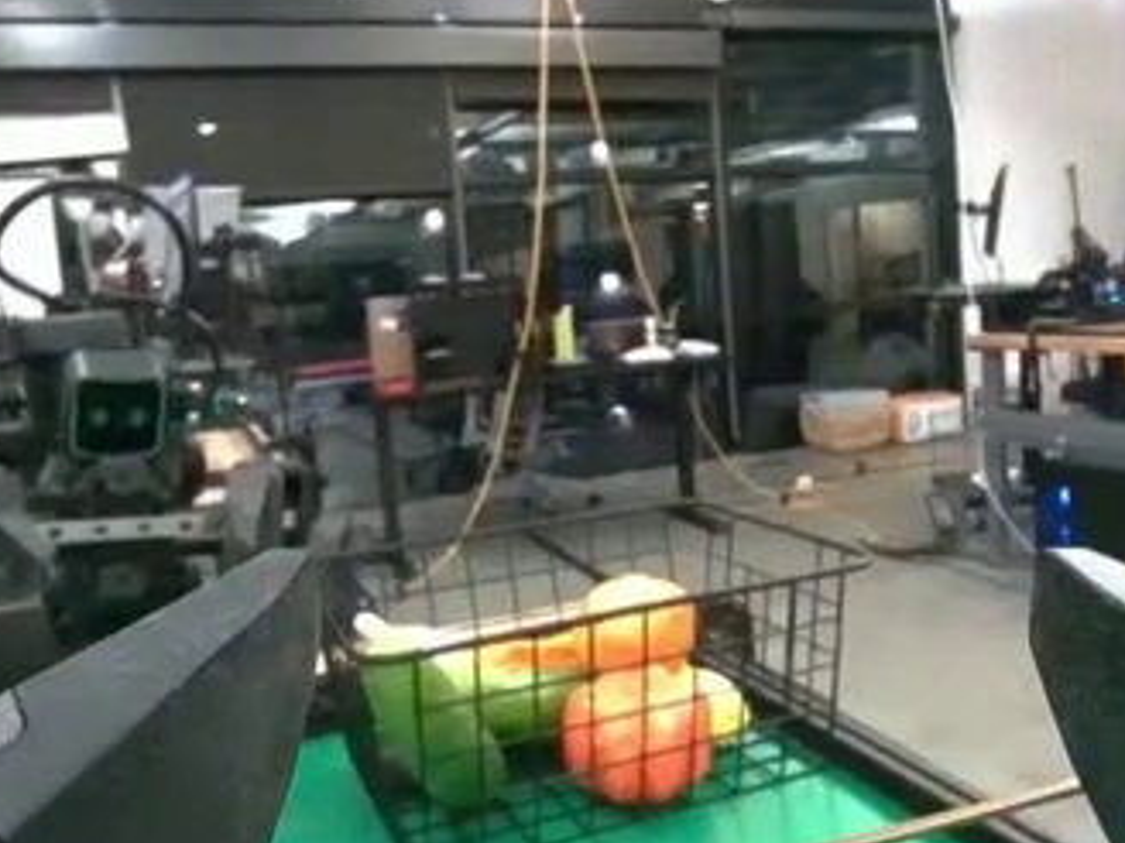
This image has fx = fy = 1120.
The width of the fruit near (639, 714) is 77mm.
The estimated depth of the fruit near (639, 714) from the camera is 585mm.
